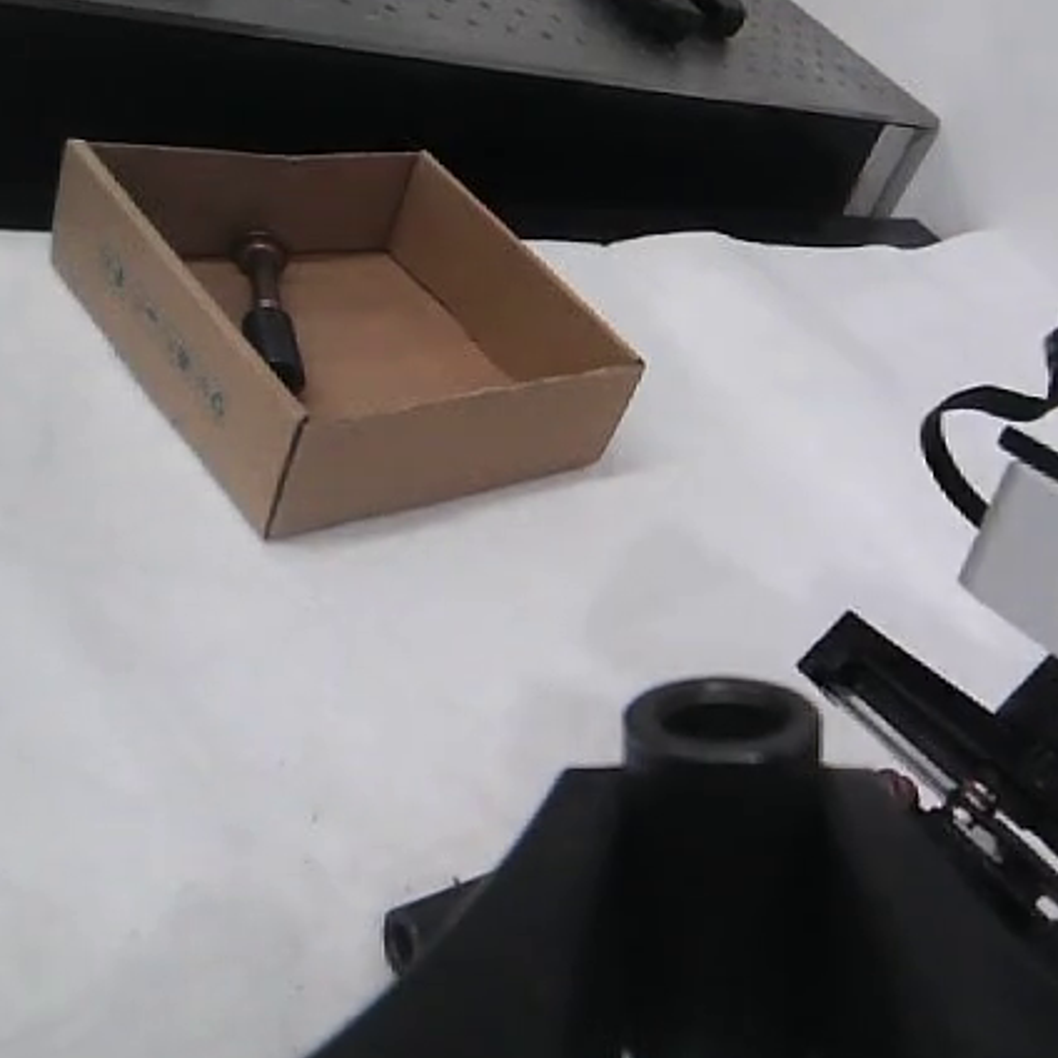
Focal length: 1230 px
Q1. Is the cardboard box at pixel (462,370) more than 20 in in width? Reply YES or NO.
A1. NO

